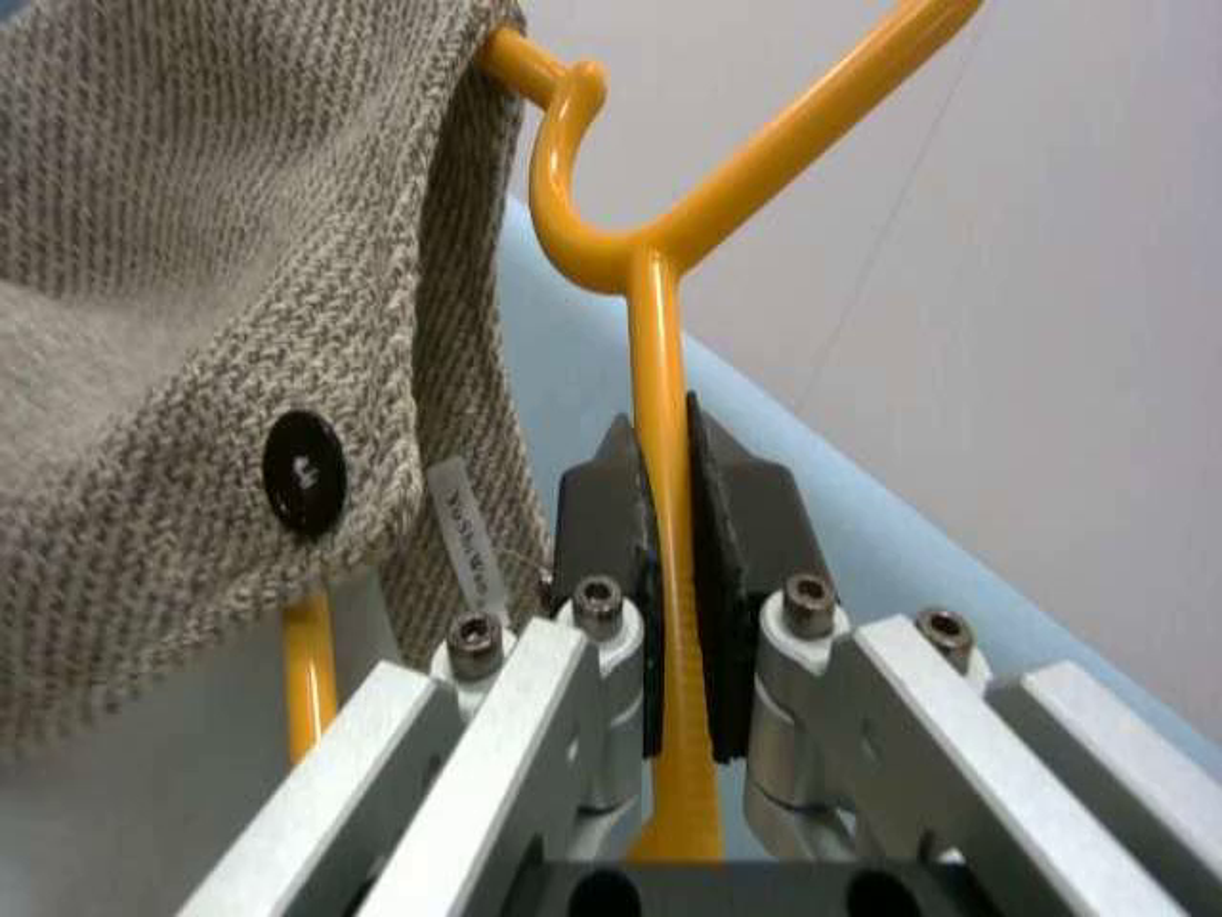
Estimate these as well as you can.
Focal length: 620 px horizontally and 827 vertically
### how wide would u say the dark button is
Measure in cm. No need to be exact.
Maybe 2 cm.

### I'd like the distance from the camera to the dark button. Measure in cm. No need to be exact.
Estimated at 14 cm.

